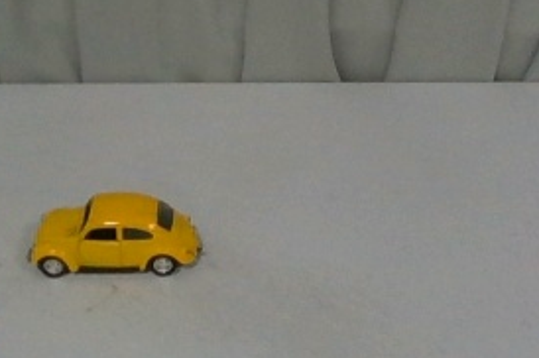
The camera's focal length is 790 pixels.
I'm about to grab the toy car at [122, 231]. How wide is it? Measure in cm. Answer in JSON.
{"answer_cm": 4.4}
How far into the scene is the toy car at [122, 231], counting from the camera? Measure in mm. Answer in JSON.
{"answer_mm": 452}
